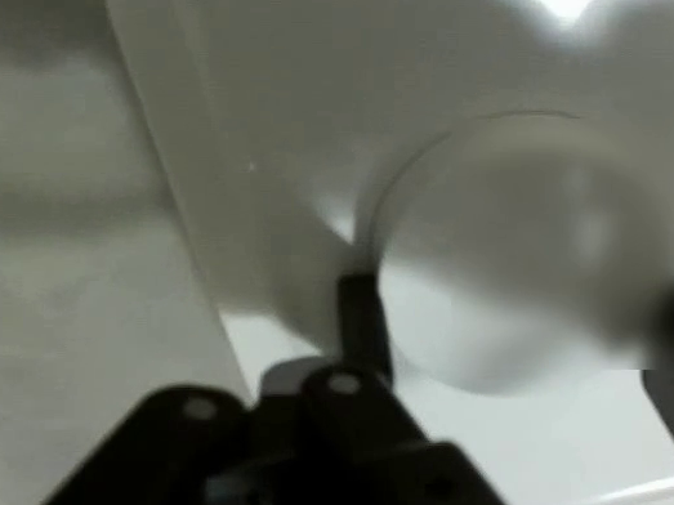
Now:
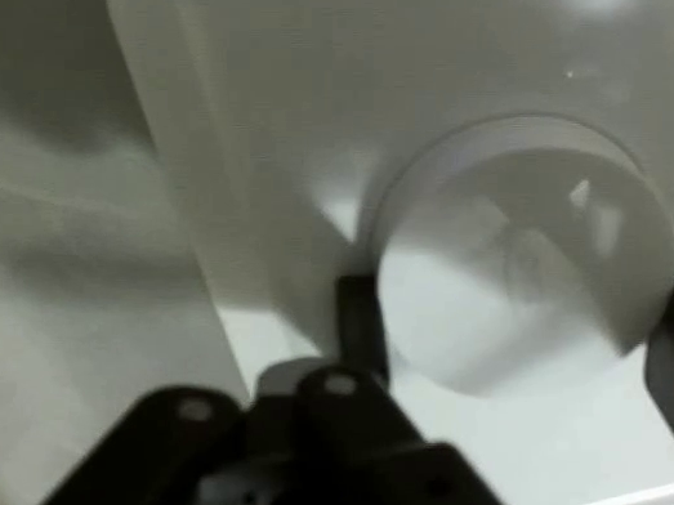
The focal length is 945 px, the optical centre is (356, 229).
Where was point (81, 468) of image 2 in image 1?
on the gripper
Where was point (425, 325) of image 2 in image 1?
moved
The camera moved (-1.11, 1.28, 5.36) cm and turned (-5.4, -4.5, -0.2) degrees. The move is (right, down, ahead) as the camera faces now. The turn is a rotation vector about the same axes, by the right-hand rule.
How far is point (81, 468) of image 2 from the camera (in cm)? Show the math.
Same point in image 1: it moves with the camera, so can't triangulate
Depth by eye: about 10.6 cm
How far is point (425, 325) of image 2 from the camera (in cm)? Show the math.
Same point in image 1: it moved, so can't triangulate
Depth by eye: about 15.6 cm
